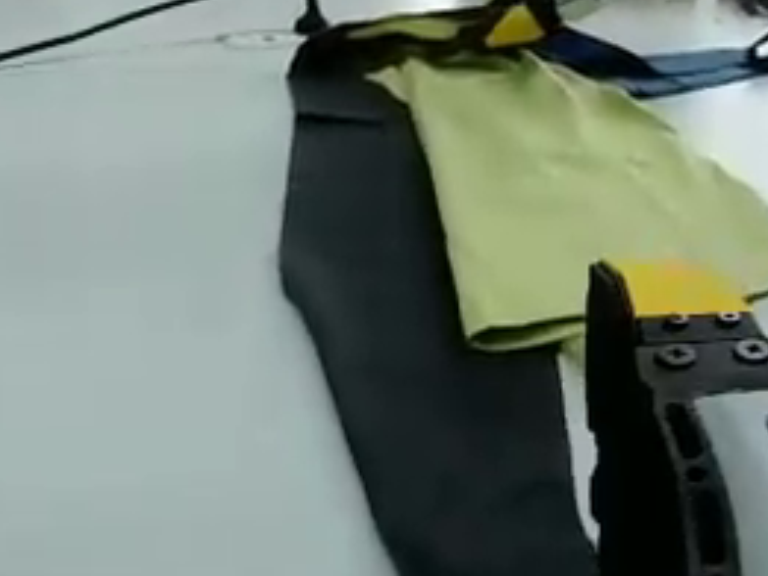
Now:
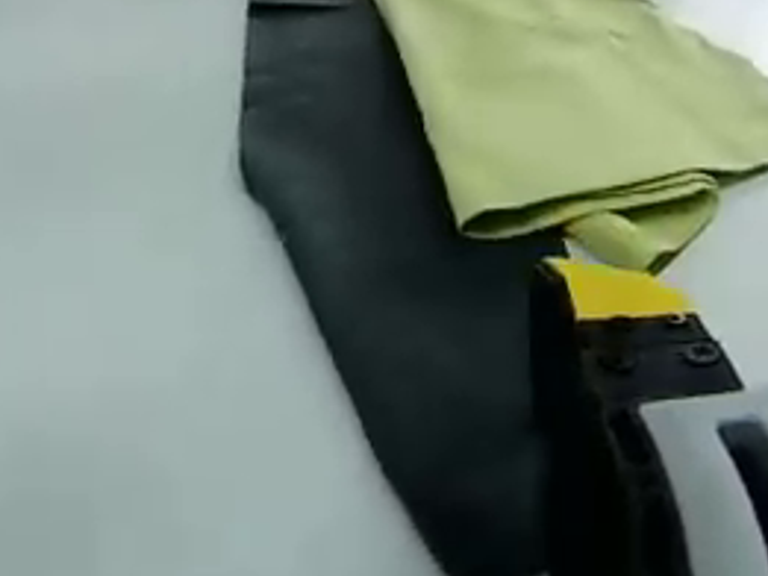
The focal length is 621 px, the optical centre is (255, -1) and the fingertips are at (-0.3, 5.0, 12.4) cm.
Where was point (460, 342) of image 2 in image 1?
[458, 442]
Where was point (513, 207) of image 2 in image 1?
[516, 324]
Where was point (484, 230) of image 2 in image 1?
[488, 343]
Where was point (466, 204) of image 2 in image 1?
[475, 318]
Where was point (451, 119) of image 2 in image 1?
[470, 237]
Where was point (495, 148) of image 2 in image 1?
[507, 267]
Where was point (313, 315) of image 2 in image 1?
[337, 417]
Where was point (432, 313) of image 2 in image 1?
[436, 413]
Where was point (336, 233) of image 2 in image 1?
[360, 339]
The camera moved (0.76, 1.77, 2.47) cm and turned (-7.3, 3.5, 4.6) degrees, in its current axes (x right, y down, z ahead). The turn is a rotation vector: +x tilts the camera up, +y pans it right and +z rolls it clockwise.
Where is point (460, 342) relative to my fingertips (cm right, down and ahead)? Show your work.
Same point in image 1: (458, 442)
Lens distortion: too large to triangulate
Depth ≈ 13.5 cm
Right of the camera ≈ 5.3 cm
Down from the camera ≈ 8.8 cm
Offset = (right, down, depth) - fingertips = (5.3, 8.8, 13.5) - (-0.3, 5.0, 12.4) = (5.6, 3.8, 1.1) cm
Between the fingers? no
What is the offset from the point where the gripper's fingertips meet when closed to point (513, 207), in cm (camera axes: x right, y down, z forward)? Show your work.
Same point in image 1: (516, 324)
Lens distortion: too large to triangulate
Depth ≈ 17.4 cm
Right of the camera ≈ 8.1 cm
Down from the camera ≈ 6.5 cm
Offset = (right, down, depth) - fingertips = (8.1, 6.5, 17.4) - (-0.3, 5.0, 12.4) = (8.4, 1.5, 5.0) cm
Between the fingers? no
